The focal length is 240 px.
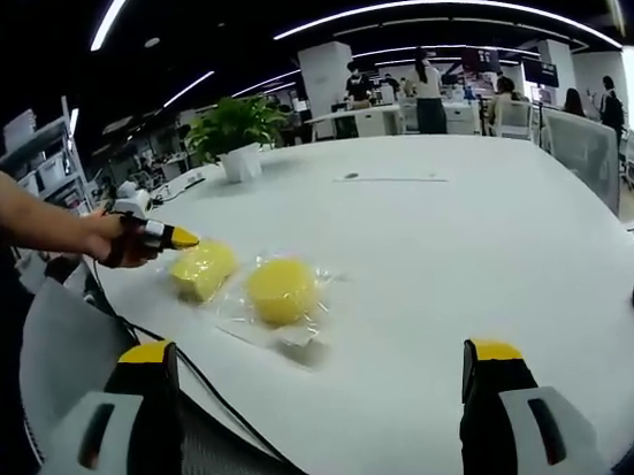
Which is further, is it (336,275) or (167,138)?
(167,138)

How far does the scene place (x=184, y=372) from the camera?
0.22 m

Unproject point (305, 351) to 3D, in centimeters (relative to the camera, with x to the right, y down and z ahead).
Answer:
(-1.2, 11.6, 22.8)

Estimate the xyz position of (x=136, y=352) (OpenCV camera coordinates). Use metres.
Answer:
(-0.081, 0.052, 0.077)

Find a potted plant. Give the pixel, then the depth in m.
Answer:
(236,136), 0.760 m

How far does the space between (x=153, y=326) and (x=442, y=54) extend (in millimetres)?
7139

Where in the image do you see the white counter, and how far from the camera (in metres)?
(445, 267), 0.278 metres

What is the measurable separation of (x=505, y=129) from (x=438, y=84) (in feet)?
2.91

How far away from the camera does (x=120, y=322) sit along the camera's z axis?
0.30m

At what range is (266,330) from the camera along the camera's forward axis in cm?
26.2

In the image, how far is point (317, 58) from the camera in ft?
14.95

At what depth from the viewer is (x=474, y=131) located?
238.6cm

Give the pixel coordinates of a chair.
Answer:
[60, 364]

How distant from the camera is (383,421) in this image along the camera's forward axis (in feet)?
0.49

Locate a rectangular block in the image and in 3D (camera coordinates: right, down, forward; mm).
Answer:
(201,268), at (-173, 47, 334)

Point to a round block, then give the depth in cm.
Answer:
(282, 290), 25.7 cm

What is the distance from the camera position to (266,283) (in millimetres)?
274

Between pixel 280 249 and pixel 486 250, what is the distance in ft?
1.07

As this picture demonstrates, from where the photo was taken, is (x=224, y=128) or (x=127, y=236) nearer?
(x=127, y=236)

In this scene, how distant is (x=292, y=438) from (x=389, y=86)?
19.430ft

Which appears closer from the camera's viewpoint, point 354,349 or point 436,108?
point 354,349

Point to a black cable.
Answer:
(220, 399)

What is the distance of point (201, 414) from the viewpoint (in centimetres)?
17.1
